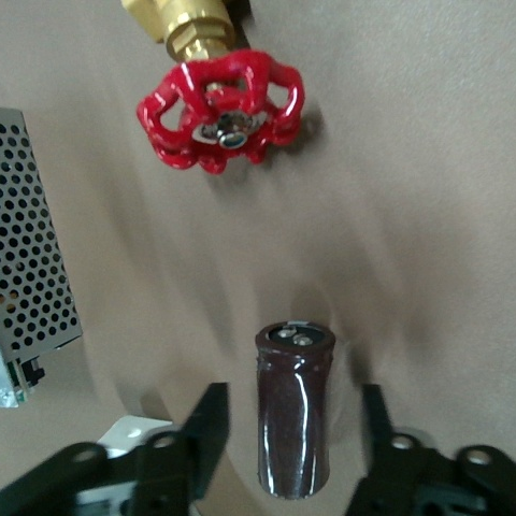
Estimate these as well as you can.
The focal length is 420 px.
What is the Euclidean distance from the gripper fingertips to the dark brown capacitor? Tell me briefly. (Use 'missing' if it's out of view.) Around 1.7 cm, I'd say.
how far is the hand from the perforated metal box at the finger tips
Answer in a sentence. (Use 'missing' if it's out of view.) It's 12.9 cm.
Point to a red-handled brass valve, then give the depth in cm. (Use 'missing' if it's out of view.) (220, 113), 11.5 cm
